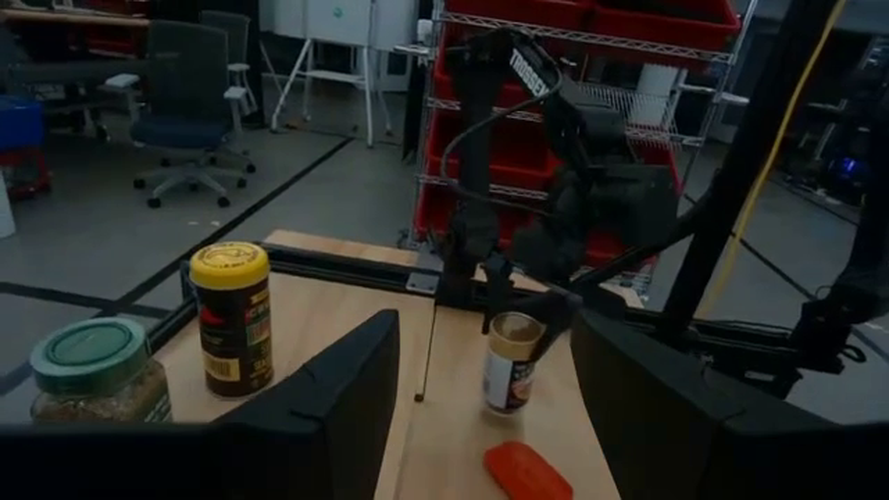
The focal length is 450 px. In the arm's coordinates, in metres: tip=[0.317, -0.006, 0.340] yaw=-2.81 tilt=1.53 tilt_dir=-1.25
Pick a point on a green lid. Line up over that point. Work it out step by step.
Green lid: pixel (90, 356)
Spot straight below the gripper: below the picture
Offset right in the picture ≈ -0.164 m
Offset up in the picture ≈ 0.078 m
Picture right, in the arm's axes = (cos(yaw), sin(yaw)) = (cos(-2.81), sin(-2.81)) = (-0.946, -0.326)
Picture up, in the arm's axes = (-sin(yaw), cos(yaw)) = (0.326, -0.946)
Move = offset right · picture right + offset up · picture up = -0.164 · (-0.946, -0.326) + 0.078 · (0.326, -0.946) = (0.181, -0.020) m
Target = tip + move = (0.317, -0.006) + (0.181, -0.020) = (0.498, -0.026) m
Length of the move = √(0.181² + (-0.020)²) = 0.182 m
Lined up to begin with (within 0.02 m)? 0.182 ≥ 0.02, so no
